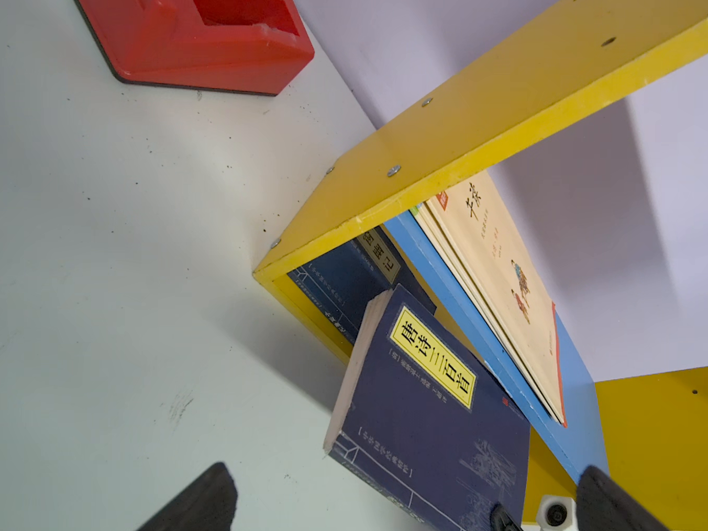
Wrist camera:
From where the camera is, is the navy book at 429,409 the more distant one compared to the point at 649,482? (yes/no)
no
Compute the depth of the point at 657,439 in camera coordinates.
0.416m
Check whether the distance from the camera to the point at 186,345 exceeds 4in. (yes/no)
yes
